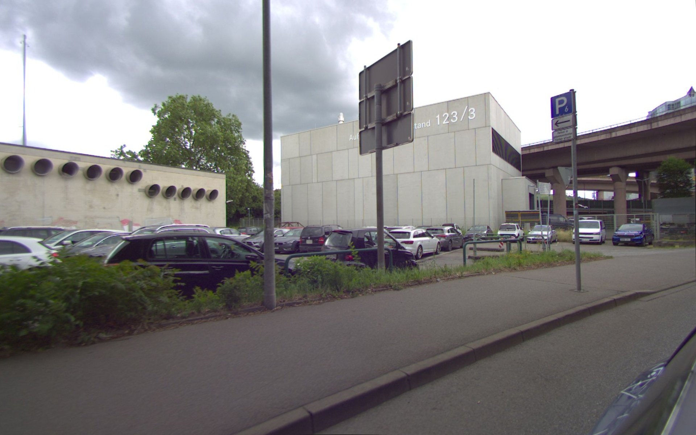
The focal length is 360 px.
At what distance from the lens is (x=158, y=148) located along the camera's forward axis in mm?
43833

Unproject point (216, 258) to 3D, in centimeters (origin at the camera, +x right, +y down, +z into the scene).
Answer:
(-244, 83, 690)

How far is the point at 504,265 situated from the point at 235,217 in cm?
7302

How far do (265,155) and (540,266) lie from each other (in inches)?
330

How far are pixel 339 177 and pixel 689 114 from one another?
40163mm

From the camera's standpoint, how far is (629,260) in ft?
36.3

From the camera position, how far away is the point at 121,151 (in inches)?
1798

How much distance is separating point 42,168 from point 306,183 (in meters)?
34.4

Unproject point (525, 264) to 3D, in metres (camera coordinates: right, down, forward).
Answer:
(5.00, 1.36, 9.87)

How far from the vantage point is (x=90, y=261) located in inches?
168

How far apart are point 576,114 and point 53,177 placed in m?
30.5

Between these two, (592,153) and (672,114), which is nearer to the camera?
(672,114)

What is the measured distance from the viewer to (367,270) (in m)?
8.41

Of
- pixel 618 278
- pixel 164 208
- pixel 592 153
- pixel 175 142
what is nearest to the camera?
pixel 618 278

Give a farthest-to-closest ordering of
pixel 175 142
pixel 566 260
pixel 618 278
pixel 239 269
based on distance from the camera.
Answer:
1. pixel 175 142
2. pixel 566 260
3. pixel 618 278
4. pixel 239 269

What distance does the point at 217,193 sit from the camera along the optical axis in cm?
3585

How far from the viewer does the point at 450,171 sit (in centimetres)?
4469

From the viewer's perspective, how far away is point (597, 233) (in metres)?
27.2

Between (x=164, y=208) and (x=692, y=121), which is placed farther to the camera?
(x=692, y=121)

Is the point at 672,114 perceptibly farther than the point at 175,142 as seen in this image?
No

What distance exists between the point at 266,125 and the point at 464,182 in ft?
136

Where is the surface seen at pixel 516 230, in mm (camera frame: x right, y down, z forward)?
(14145, 1370, 29381)

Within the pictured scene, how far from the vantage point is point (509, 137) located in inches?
1991
